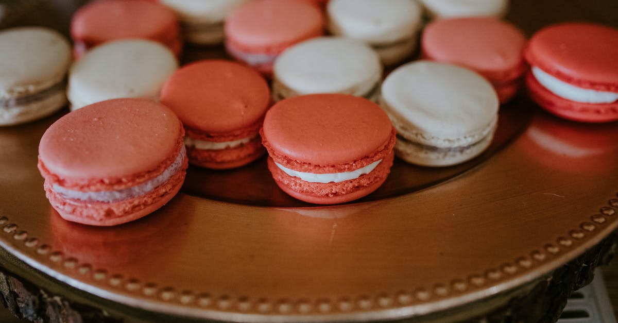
How long does the macaron top shell at (x=110, y=140) measure from end to end?
Answer:
Approx. 45 millimetres.
I'd like to know the width of the cream-colored macaron at (x=440, y=113).
Answer:
Approx. 42 millimetres.
What's the depth to the macaron at (x=112, y=162)?
Answer:
Approx. 222 millimetres.
